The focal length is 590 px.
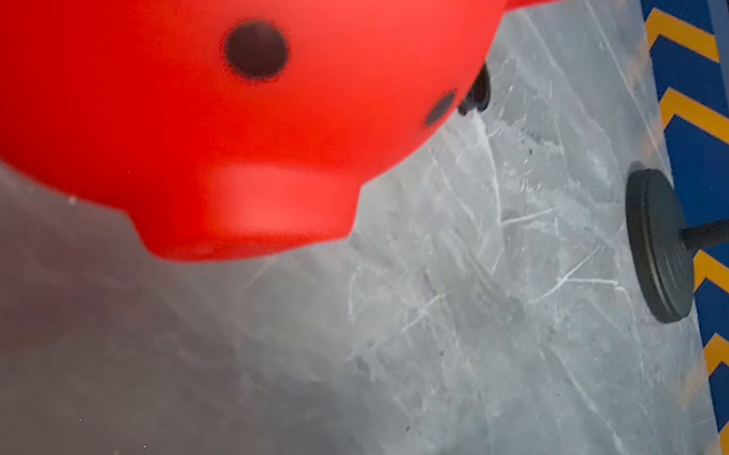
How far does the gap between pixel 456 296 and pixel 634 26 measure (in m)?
0.380

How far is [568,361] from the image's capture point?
295mm

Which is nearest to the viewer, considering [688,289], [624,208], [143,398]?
[143,398]

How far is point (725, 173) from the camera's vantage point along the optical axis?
0.612m

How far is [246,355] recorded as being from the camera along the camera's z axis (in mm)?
148

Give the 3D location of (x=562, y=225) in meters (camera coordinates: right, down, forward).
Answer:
(0.105, 0.000, 0.318)

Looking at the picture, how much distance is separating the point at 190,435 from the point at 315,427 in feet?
0.129

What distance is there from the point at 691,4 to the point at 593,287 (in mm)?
444

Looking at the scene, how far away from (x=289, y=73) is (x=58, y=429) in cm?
8.2

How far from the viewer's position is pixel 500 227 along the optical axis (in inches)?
10.42

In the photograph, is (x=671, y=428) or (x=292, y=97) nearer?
(x=292, y=97)

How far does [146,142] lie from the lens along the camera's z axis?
7.6 centimetres

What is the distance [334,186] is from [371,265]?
4.12 inches

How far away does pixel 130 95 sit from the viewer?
7.2 cm

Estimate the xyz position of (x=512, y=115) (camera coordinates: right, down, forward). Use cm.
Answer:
(7.1, -4.9, 29.5)

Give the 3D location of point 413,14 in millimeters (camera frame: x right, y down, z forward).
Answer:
(6, -24, 78)

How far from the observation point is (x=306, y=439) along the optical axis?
0.513 ft

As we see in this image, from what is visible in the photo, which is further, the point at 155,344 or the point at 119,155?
the point at 155,344

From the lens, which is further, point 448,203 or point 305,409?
point 448,203

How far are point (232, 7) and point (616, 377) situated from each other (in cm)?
33.7

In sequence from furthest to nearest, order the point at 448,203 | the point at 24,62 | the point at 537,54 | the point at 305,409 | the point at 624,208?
the point at 624,208, the point at 537,54, the point at 448,203, the point at 305,409, the point at 24,62

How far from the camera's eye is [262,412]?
5.81 inches

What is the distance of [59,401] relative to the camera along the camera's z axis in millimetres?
113
